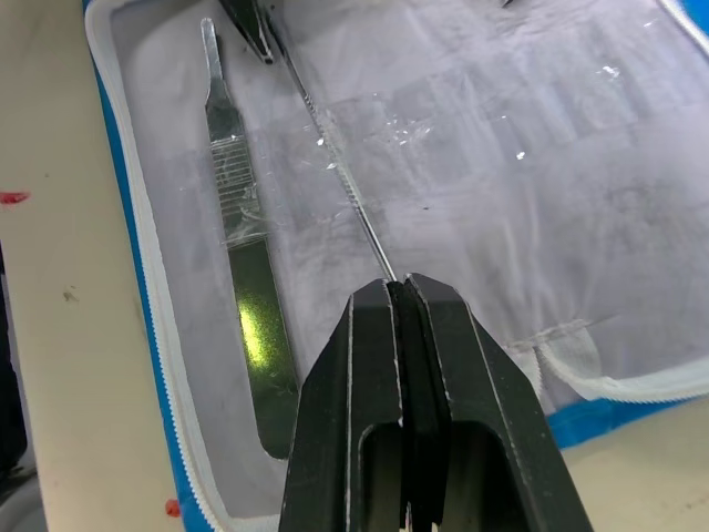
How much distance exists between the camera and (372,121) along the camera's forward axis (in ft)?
0.400

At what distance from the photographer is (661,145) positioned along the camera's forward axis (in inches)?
4.65

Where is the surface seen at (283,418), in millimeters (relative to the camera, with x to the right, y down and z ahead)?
(-18, 38, 104)

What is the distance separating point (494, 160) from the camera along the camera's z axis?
118mm

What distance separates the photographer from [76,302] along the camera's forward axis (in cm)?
11.7

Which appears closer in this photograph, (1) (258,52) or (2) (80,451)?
(2) (80,451)

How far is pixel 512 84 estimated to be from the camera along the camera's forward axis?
12.4 centimetres

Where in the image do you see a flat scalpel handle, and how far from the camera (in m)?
[247, 278], 0.112 m

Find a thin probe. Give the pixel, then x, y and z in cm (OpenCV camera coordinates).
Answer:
(371, 235), at (0.4, -0.6, 11.3)

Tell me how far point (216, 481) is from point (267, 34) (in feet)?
0.407

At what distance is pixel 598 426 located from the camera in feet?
0.337

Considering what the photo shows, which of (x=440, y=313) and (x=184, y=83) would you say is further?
(x=184, y=83)

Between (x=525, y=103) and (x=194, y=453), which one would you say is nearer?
(x=194, y=453)

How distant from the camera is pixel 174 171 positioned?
12.0cm

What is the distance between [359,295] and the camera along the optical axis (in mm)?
92

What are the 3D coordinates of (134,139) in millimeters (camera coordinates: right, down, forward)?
(-64, -35, 123)

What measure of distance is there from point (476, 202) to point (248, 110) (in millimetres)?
69

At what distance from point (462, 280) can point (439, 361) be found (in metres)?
0.049

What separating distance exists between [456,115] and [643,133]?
2.02 inches
